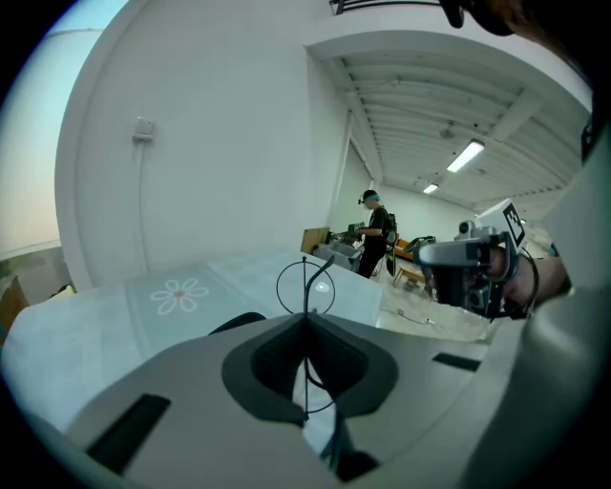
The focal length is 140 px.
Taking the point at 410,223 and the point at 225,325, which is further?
the point at 410,223

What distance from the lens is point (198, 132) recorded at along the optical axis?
46.4 centimetres

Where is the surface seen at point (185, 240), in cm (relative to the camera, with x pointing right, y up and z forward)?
(-58.0, 1.3, 58.3)

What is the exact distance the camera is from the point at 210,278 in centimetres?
39.4

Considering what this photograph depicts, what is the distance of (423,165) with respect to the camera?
8.441 feet

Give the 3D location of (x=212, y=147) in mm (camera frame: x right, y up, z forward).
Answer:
(-445, 459, 547)

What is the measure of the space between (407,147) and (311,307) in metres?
3.44

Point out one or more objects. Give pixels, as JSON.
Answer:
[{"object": "person", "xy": [378, 238]}]

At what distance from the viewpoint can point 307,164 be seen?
122.0cm

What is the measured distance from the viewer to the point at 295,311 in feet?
1.13

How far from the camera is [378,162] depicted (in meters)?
3.46

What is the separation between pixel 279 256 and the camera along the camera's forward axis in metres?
0.66

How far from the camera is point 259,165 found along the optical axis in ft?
2.65

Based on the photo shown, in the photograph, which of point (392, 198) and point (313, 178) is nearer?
point (313, 178)

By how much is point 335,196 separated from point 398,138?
1.88 m

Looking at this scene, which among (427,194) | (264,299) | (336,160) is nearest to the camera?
(264,299)

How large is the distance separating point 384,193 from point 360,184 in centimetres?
147.9

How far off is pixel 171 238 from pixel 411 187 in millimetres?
5280
